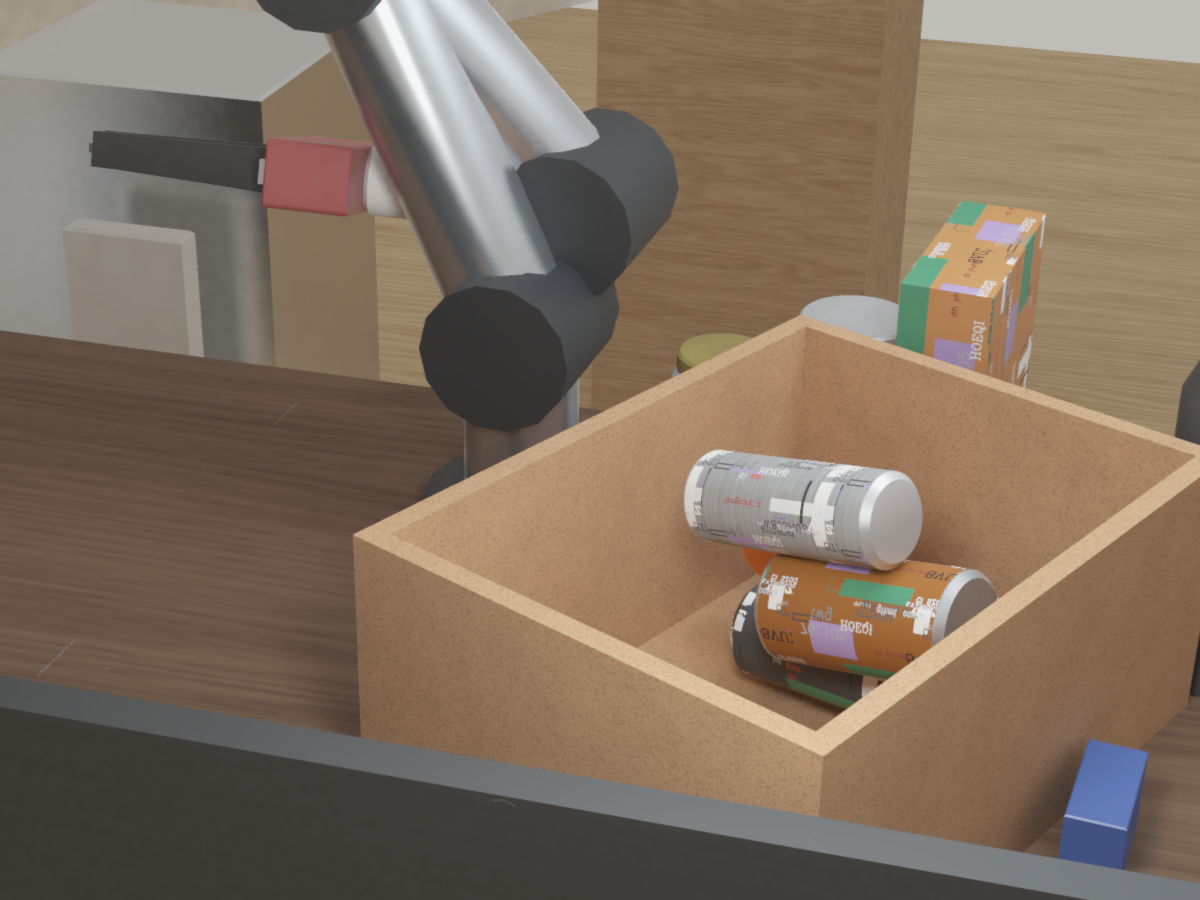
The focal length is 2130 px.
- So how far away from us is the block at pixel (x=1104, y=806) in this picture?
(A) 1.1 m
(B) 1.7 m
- (A) 1.1 m
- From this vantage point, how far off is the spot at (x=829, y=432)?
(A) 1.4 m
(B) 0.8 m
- (A) 1.4 m
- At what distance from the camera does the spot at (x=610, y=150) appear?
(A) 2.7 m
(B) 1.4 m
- (B) 1.4 m
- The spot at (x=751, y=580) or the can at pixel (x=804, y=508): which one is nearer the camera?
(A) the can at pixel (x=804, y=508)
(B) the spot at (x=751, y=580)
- (A) the can at pixel (x=804, y=508)
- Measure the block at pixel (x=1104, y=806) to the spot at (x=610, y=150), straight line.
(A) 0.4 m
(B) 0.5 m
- (B) 0.5 m
